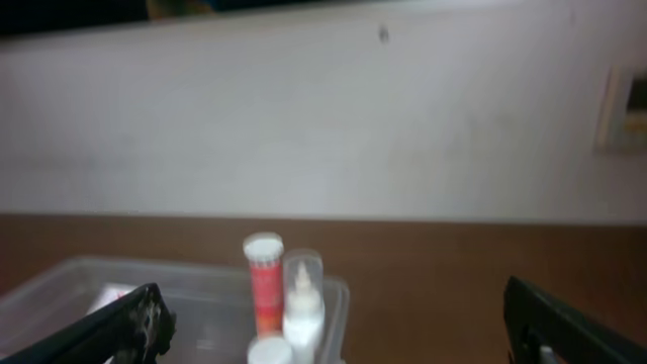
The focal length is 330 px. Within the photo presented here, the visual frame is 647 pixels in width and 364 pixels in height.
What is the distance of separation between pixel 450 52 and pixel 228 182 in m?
0.482

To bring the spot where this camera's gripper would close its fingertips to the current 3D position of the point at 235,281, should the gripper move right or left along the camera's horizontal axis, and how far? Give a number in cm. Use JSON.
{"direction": "left", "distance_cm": 8.4}

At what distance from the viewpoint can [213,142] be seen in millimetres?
662

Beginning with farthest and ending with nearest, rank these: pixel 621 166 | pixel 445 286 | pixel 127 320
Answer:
pixel 621 166, pixel 445 286, pixel 127 320

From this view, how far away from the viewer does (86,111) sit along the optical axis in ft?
2.268

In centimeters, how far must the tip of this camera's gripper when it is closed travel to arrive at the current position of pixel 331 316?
19.7

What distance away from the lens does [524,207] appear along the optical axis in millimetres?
595

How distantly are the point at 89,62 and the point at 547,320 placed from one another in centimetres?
82.4

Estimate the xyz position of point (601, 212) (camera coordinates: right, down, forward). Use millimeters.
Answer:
(495, 57, 573)

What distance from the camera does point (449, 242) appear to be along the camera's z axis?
54.3cm

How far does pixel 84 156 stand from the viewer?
0.727m

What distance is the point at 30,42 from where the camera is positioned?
0.665 meters

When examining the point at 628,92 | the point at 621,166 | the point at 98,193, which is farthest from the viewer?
the point at 98,193

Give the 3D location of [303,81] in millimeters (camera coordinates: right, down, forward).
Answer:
(-30, -180, 595)

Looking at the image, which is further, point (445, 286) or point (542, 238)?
point (542, 238)

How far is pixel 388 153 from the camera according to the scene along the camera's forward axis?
60.9 centimetres

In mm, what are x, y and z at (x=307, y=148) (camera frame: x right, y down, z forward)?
(-24, -63, 633)

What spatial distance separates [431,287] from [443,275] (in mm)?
37

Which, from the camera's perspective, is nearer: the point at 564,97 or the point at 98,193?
the point at 564,97

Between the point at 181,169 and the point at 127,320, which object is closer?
the point at 127,320

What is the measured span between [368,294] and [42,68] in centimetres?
78.9

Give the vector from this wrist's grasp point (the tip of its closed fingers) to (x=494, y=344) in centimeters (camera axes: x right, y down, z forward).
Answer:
(18.3, 13.6, 24.6)

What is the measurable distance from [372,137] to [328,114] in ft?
0.300

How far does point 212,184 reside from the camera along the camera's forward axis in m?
0.693

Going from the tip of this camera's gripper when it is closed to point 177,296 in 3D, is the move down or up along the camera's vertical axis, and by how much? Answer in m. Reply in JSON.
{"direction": "down", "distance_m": 0.089}

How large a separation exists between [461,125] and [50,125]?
33.75 inches

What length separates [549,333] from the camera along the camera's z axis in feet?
0.231
